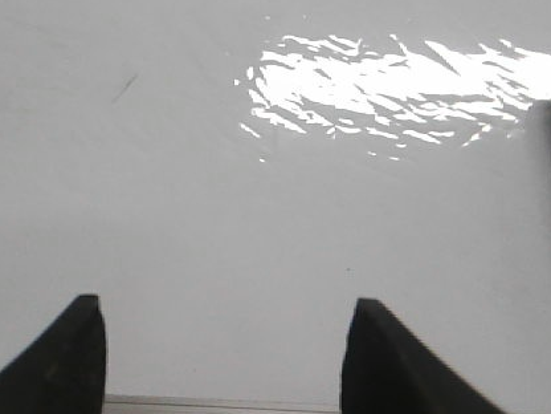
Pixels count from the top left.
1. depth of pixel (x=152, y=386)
It's roughly 10.1 inches from the lens.
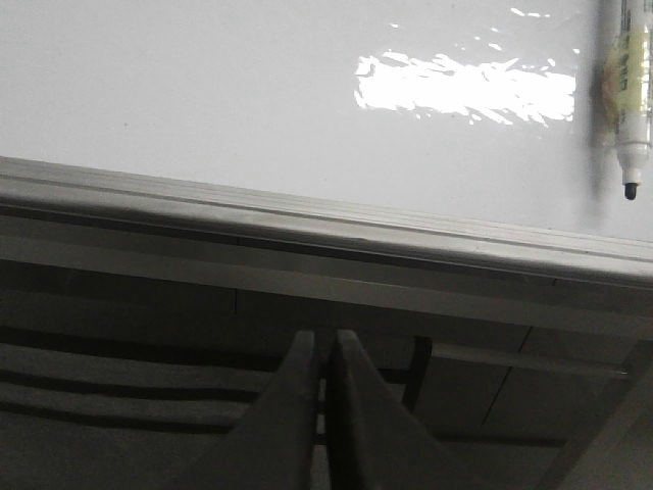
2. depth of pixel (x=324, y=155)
It's roughly 9.9 inches from the lens.
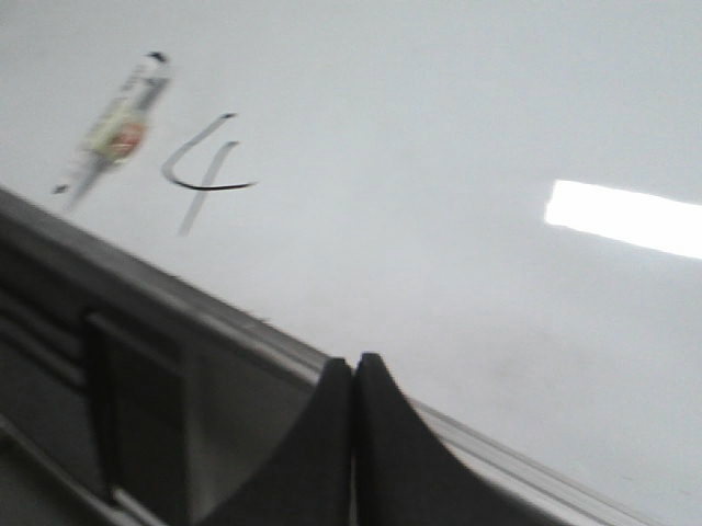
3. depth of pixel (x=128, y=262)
It's roughly 14.9 inches from the lens.
